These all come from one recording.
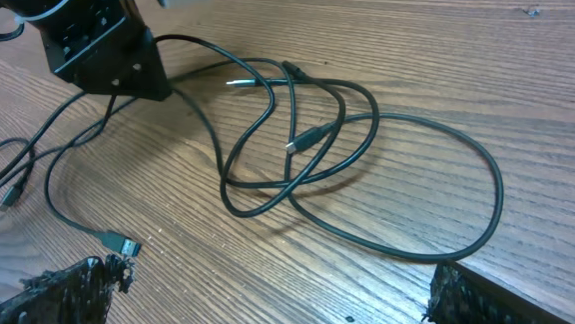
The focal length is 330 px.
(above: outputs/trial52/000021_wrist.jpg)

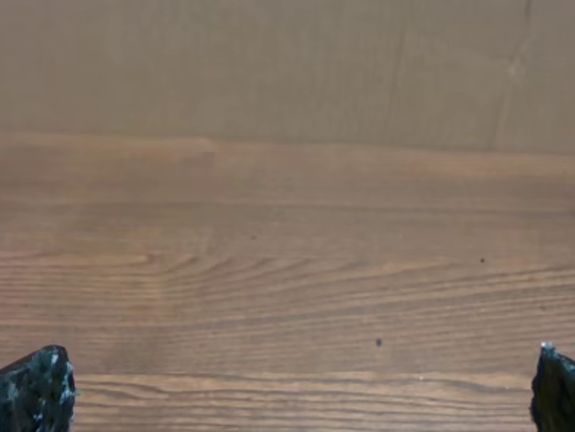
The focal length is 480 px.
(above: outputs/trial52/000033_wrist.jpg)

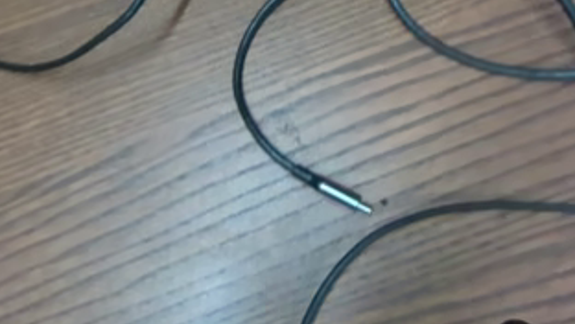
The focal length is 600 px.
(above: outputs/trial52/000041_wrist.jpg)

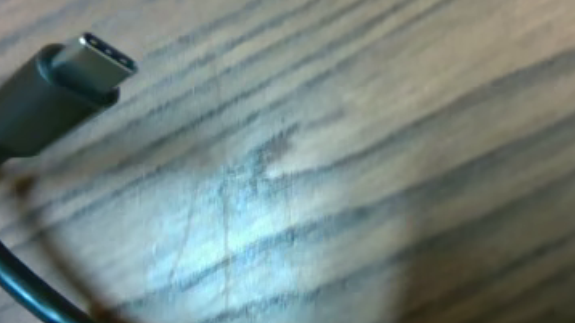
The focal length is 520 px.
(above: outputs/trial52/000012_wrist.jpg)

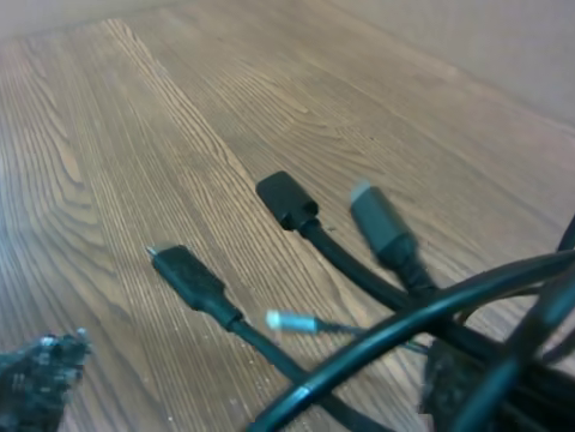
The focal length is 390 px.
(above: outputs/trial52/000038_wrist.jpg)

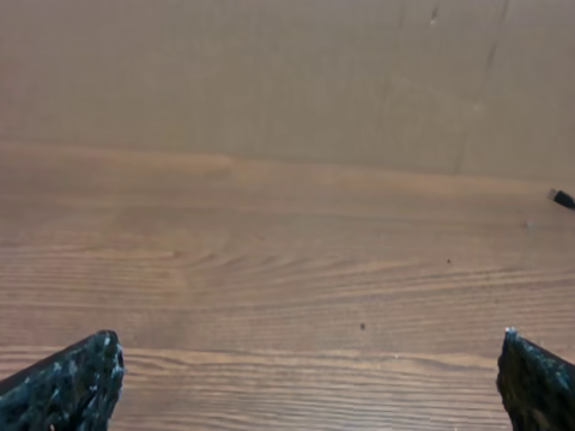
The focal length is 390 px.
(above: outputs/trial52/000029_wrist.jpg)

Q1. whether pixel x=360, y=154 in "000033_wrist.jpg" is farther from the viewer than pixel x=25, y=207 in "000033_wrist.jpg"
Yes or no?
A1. yes

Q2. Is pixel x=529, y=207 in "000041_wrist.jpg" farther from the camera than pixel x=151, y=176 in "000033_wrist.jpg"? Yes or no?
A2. no

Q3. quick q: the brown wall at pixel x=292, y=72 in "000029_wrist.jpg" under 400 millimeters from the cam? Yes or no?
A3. no

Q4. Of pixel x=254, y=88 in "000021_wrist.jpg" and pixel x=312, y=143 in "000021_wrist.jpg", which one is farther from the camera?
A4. pixel x=254, y=88 in "000021_wrist.jpg"

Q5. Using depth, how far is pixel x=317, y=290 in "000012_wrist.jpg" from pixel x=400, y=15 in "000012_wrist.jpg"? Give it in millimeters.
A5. 60 millimeters

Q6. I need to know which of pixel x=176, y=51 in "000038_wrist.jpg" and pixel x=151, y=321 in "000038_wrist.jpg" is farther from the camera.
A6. pixel x=176, y=51 in "000038_wrist.jpg"

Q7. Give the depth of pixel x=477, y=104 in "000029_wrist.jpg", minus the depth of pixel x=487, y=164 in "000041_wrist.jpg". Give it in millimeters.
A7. 268 millimeters

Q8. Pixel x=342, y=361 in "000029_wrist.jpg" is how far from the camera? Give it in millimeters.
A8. 295 millimeters

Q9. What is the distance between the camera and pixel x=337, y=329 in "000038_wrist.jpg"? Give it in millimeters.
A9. 297 millimeters

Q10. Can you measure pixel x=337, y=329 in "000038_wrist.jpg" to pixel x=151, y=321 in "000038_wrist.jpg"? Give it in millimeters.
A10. 142 millimeters

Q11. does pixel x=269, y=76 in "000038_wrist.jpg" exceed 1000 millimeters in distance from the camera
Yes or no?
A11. no

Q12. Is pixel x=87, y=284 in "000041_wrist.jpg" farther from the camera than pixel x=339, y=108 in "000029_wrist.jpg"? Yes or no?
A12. no

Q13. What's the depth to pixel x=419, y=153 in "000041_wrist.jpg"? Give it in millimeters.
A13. 314 millimeters

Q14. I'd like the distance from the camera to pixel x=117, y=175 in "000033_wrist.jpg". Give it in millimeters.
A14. 521 millimeters

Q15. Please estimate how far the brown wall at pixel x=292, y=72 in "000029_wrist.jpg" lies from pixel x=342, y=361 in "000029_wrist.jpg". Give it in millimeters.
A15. 418 millimeters

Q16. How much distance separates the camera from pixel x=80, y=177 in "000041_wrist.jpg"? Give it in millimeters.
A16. 322 millimeters

